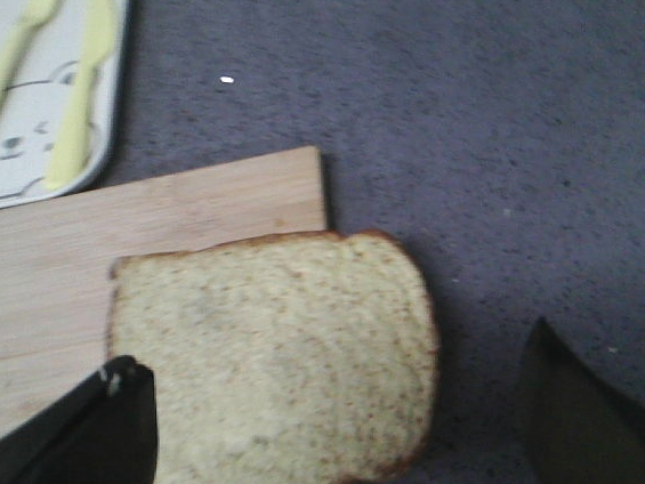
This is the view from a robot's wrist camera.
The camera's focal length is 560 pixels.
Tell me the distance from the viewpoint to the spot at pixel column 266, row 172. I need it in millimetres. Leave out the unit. 293
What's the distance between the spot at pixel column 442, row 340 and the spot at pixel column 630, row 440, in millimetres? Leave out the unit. 184
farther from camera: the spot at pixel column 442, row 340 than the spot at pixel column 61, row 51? No
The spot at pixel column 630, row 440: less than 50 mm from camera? No
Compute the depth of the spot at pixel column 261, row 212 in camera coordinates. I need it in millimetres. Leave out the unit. 285
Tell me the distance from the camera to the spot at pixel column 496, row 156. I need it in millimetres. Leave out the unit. 293
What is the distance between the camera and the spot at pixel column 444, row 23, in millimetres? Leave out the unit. 337
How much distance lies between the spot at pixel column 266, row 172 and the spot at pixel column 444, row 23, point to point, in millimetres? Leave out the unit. 146
